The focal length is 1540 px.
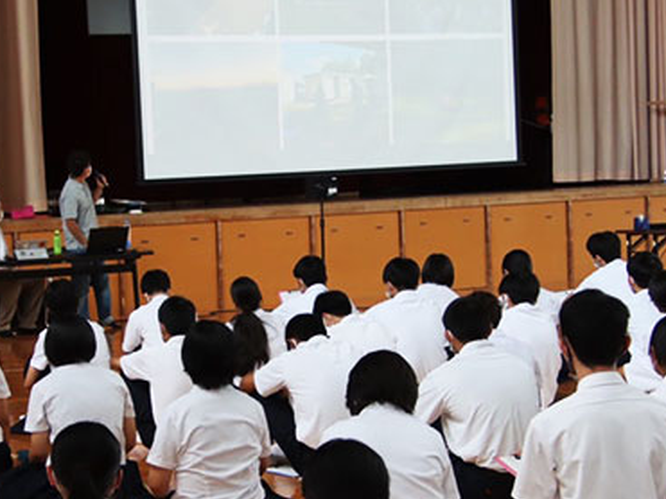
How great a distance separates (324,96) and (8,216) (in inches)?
116

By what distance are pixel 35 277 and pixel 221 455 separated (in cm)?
490

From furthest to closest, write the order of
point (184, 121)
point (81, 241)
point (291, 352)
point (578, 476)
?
point (184, 121) > point (81, 241) > point (291, 352) > point (578, 476)

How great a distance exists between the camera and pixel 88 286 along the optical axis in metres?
10.3

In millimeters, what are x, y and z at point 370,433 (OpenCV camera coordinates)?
(98, 479, 4000)

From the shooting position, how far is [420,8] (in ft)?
43.0

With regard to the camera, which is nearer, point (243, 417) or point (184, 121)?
point (243, 417)

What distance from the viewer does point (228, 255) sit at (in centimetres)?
1122

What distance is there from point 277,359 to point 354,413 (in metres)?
1.44

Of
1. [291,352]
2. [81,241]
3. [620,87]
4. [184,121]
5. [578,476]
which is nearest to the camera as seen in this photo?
[578,476]

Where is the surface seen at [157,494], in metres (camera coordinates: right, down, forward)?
(-0.54, 0.75, 4.69)

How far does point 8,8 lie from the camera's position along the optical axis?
11.9 metres

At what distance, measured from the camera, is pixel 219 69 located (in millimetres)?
12257

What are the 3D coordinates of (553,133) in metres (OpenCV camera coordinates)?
(2.02, -1.06, 14.24)

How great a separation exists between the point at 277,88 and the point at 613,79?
3.66m

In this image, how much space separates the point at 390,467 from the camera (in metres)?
4.03

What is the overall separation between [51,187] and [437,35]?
3.51m

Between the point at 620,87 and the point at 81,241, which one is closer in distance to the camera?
the point at 81,241

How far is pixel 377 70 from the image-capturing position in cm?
1291

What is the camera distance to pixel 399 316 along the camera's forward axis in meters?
6.29

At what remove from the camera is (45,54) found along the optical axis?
12851mm

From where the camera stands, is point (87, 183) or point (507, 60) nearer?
point (87, 183)

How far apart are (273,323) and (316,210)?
193 inches
